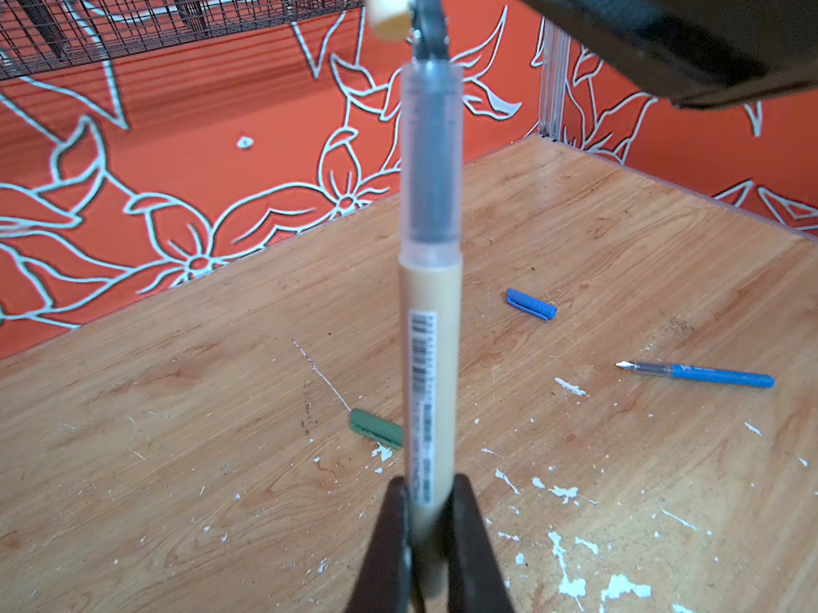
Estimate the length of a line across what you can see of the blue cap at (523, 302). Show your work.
Real size ≈ 5.8 cm
Edges: (505, 294), (556, 316)
Size in pixels = √((556 - 505)² + (316 - 294)²) = 56 px
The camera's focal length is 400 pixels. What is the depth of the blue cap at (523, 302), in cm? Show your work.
Distance = focal length × real size / size in pixels = 400 × 5.8 / 56 = 41.4 cm
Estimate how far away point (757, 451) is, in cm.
30.7
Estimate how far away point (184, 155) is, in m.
0.508
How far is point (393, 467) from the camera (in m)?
0.326
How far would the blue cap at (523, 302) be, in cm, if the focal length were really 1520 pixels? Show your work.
Distance = focal length × real size / size in pixels = 1520 × 5.8 / 56 = 157.4 cm
